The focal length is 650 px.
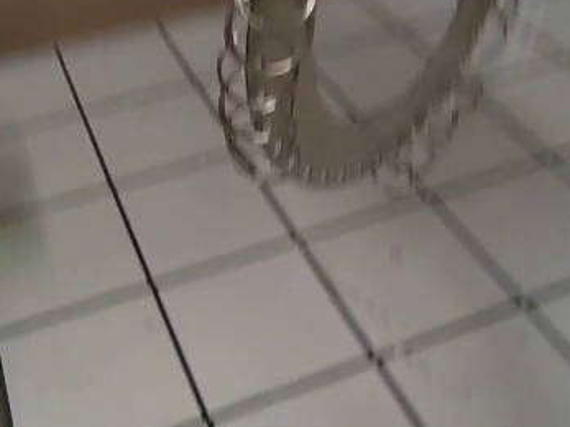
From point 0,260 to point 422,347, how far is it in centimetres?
26.9

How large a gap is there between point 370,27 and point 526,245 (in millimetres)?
283

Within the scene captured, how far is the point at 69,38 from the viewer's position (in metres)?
0.660

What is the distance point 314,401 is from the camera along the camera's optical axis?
34.5 centimetres

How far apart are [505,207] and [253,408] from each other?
0.226 metres

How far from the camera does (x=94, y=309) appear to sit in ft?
1.252

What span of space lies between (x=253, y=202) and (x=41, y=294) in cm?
15.5

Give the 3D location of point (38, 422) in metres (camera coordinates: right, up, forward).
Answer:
(-0.131, -0.111, 0.327)

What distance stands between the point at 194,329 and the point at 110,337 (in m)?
0.049

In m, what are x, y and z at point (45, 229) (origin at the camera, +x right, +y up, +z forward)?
(-0.164, -0.010, 0.429)

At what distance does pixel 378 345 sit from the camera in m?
0.372

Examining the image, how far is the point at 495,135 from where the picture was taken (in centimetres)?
51.1

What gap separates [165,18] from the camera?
0.635 meters

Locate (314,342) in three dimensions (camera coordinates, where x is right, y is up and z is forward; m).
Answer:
(0.016, -0.074, 0.372)

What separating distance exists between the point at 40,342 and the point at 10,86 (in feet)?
0.921

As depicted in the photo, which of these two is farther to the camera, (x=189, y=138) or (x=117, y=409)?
(x=189, y=138)

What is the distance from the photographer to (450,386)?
13.99 inches

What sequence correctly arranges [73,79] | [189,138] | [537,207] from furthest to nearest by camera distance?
[73,79] → [189,138] → [537,207]

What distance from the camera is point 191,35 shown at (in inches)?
24.06

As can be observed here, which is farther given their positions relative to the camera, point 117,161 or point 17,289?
point 117,161

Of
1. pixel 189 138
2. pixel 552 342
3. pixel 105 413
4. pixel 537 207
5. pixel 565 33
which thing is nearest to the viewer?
pixel 105 413

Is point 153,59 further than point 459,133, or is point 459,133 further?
point 153,59

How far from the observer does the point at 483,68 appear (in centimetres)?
57.6
